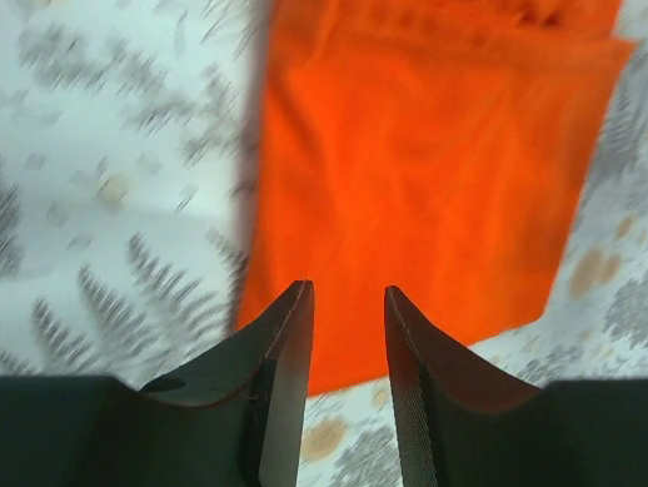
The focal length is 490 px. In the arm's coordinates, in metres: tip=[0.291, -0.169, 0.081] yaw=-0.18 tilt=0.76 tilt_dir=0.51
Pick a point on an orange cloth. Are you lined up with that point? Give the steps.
Orange cloth: pixel (447, 64)
Going straight down, the gripper lands at: (258, 231)
Gap right in the image ≈ 0.084 m
Gap up in the image ≈ 0.059 m
Image right, in the arm's axes = (cos(yaw), sin(yaw)) = (cos(-0.18), sin(-0.18)) = (0.984, -0.179)
Image up, in the arm's axes = (-sin(yaw), cos(yaw)) = (0.179, 0.984)
Move = gap right * image right + gap up * image up = 0.084 * (0.984, -0.179) + 0.059 * (0.179, 0.984) = (0.093, 0.043) m
Goal = tip + move = (0.291, -0.169) + (0.093, 0.043) = (0.384, -0.126) m
Distance to move = sqrt(0.093^2 + 0.043^2) = 0.102 m
Lined up (within 0.02 m)? 0.102 >= 0.02, so no
